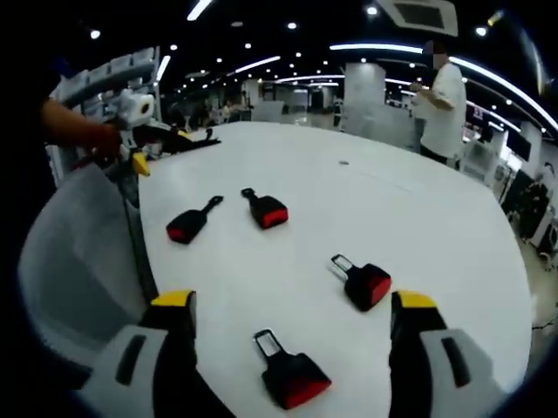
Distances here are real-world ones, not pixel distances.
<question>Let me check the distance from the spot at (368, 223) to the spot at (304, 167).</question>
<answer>0.30 metres</answer>
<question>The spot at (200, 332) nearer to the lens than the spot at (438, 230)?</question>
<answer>Yes</answer>
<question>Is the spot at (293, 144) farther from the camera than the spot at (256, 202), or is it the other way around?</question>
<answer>The spot at (293, 144)</answer>
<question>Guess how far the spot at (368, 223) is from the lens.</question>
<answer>0.33 metres</answer>
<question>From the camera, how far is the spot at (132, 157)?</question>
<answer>0.22 metres</answer>
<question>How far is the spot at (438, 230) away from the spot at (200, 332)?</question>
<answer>0.47 metres</answer>
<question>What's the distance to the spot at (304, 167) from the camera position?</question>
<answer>0.56 metres</answer>
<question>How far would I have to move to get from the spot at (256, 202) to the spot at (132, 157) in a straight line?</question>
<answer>0.25 metres</answer>
